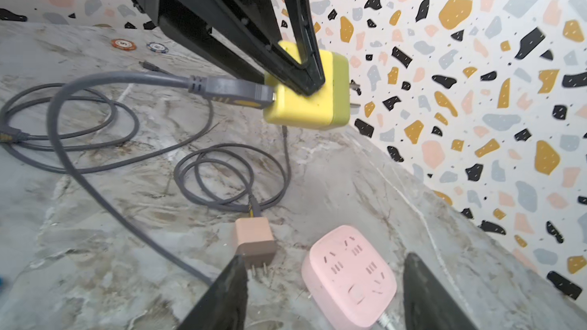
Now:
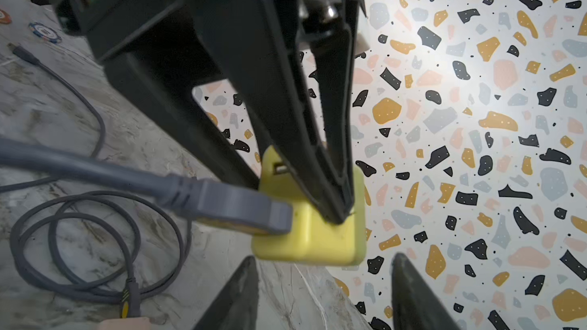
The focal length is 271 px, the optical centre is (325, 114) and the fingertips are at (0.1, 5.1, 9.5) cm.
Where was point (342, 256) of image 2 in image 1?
[319, 118]
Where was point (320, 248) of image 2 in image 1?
[294, 111]
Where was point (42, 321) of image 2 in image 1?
[205, 222]
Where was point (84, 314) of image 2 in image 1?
[228, 218]
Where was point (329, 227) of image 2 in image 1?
[303, 98]
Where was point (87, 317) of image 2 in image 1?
[230, 220]
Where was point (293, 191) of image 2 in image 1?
[272, 79]
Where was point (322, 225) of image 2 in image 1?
[295, 97]
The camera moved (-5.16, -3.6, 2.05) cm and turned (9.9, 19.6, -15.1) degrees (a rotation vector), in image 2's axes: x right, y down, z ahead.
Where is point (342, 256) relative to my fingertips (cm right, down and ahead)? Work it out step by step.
Same point in image 1: (319, 118)
Lens distortion: small
Corrected for the turn = (319, 118) rotated by (-9.9, -19.6, 15.1) degrees = (214, 152)
Disparity in x = 214 - 342 = -128 px
Pixels from centre = 214 - 325 = -111 px
Depth = (focal length * move right - pixels from centre * move ahead) / disparity = (271 * (-5.16) - (-111) * 2.05) / (-128) = (-1398.36 - (-227.55)) / (-128) = -1170.81 / (-128) = 9.1 cm
Right of the camera ~ 0.6 cm
Down from the camera ~ 4.5 cm
Offset = (right, down, depth) - fingertips = (0.6, 4.5, 9.1) - (0.1, 5.1, 9.5) = (0.5, -0.6, -0.4) cm
If I closed now, would that point be between the fingertips? yes
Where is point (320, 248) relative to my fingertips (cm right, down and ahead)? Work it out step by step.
Same point in image 1: (294, 111)
Lens distortion: small
Corrected for the turn = (294, 111) rotated by (-9.9, -19.6, 15.1) degrees = (188, 138)
Disparity in x = 188 - 320 = -132 px
Pixels from centre = 188 - 325 = -137 px
Depth = (focal length * move right - pixels from centre * move ahead) / disparity = (271 * (-5.16) - (-137) * 2.05) / (-132) = (-1398.36 - (-280.85)) / (-132) = -1117.51 / (-132) = 8.5 cm
Right of the camera ~ -0.2 cm
Down from the camera ~ 3.9 cm
Offset = (right, down, depth) - fingertips = (-0.2, 3.9, 8.5) - (0.1, 5.1, 9.5) = (-0.3, -1.2, -1.0) cm
If I closed now, would that point be between the fingertips? maybe
